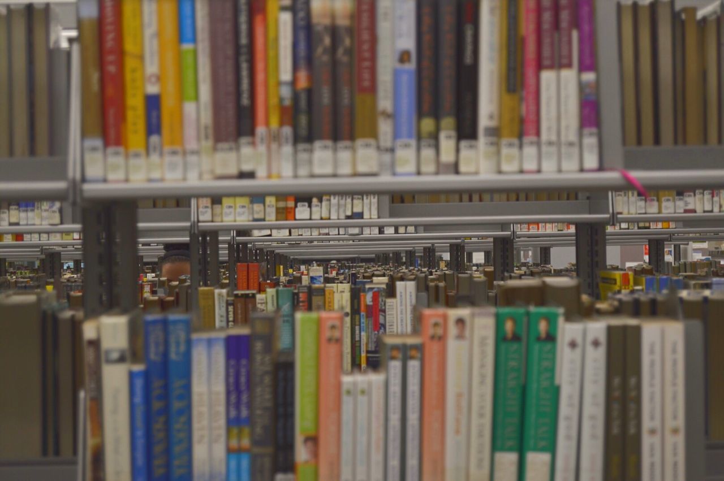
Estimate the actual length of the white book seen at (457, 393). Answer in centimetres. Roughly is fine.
approx. 21 centimeters
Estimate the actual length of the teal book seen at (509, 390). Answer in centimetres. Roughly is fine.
approx. 21 centimeters
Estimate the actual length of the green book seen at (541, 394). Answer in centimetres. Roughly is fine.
approx. 21 centimeters
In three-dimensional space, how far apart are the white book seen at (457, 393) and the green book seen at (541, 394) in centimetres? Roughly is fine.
approx. 10 centimeters
